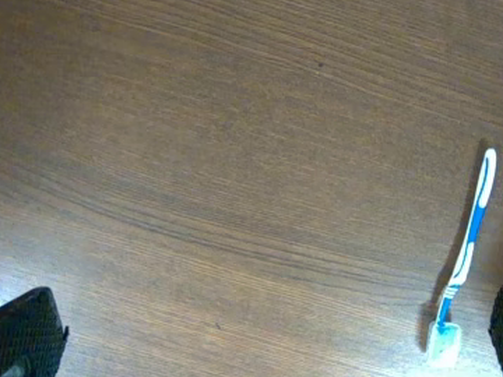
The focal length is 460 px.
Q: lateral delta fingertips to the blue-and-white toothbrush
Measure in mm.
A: right by 140 millimeters
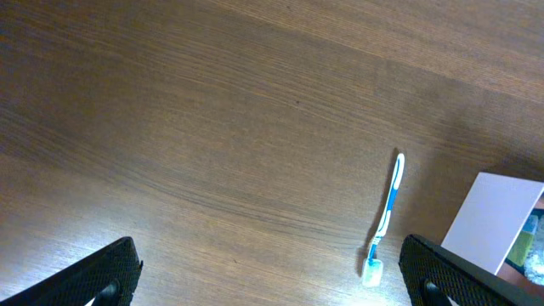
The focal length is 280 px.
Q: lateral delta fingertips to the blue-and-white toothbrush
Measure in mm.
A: right by 141 millimeters
